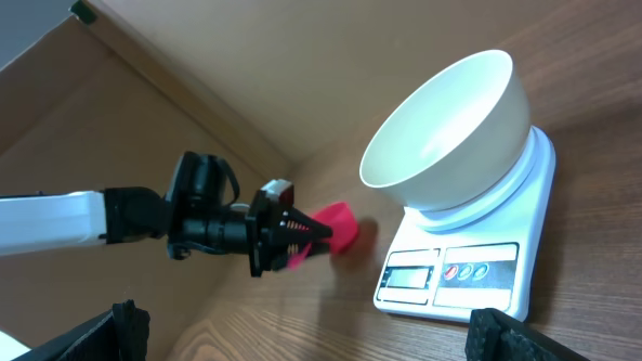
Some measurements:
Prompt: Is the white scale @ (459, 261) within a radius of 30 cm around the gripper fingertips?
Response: Yes.

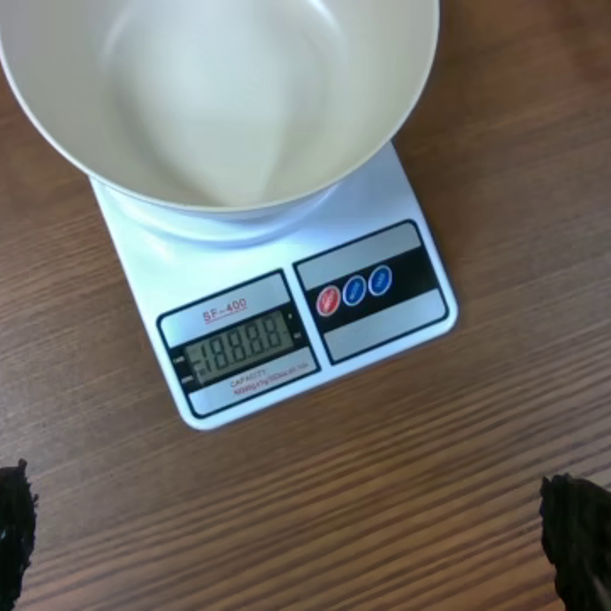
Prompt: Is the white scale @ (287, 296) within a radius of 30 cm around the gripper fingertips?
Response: Yes.

